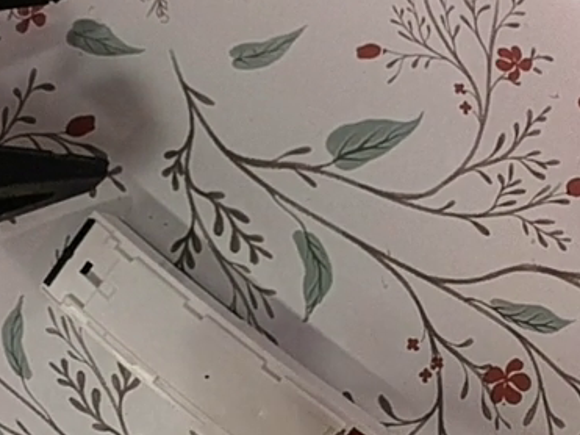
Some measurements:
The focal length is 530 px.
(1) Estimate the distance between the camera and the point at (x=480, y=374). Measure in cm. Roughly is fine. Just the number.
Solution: 15
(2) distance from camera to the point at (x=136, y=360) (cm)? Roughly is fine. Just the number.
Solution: 14
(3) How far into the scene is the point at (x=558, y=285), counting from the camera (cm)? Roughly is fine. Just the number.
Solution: 16
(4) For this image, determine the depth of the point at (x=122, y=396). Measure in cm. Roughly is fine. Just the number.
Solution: 16
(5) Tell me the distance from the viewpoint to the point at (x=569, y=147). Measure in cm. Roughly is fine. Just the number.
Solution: 16
